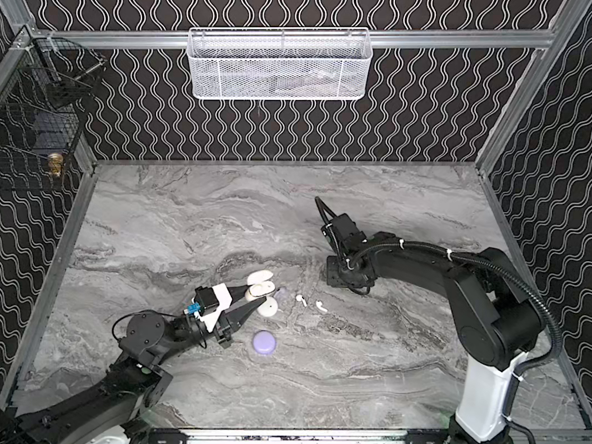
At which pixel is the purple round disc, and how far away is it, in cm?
(264, 342), 88.6 cm
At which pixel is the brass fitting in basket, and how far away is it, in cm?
(55, 159), 83.3 cm
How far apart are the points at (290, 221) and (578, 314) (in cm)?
66.7
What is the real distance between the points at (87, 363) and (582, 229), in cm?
107.3
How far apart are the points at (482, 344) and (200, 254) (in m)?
0.679
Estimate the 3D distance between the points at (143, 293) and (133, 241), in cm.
15.6
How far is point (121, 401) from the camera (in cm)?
57.4
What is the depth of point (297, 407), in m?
0.818
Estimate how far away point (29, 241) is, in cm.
97.4
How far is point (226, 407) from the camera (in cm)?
81.9
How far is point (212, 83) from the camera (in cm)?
90.1
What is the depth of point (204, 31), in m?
0.947
